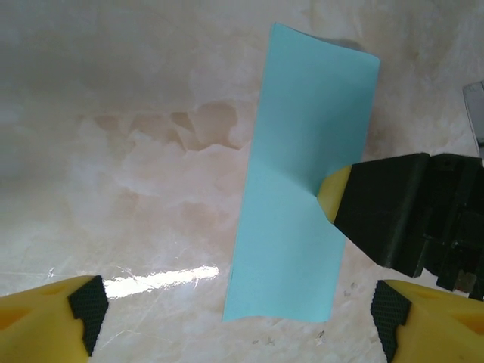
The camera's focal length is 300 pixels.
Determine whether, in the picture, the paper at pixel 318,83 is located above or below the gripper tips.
Above
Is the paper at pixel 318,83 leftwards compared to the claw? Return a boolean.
False
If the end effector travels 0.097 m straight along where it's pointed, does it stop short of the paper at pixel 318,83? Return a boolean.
True
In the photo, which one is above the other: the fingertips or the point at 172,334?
The fingertips
